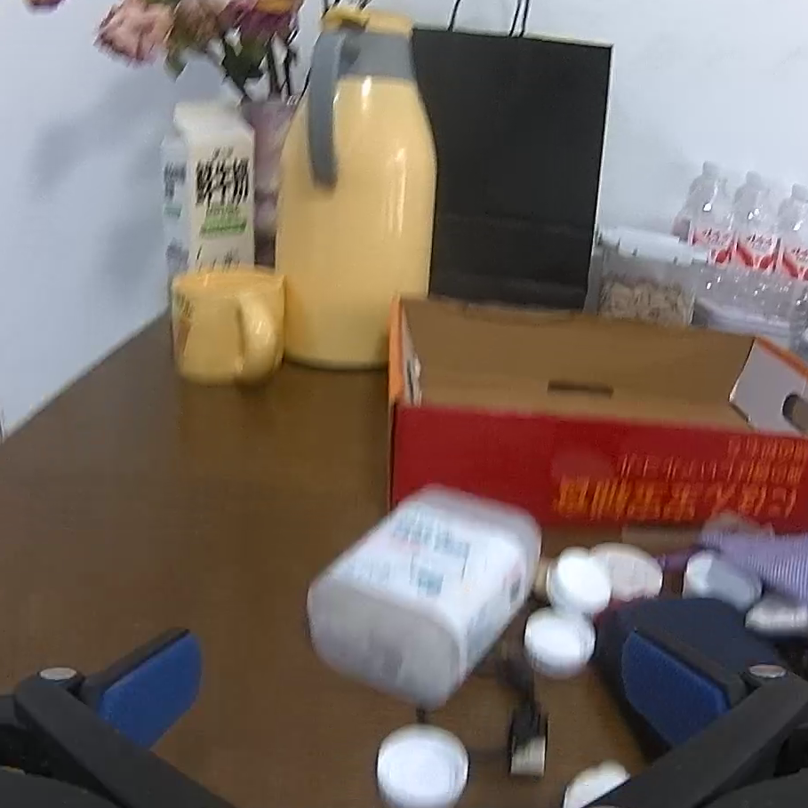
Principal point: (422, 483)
Provide the 3D position vector of the whole yellow mug in the camera's frame, axes x right, y up, z forward, in inches.
[-5.7, 4.8, 19.5]
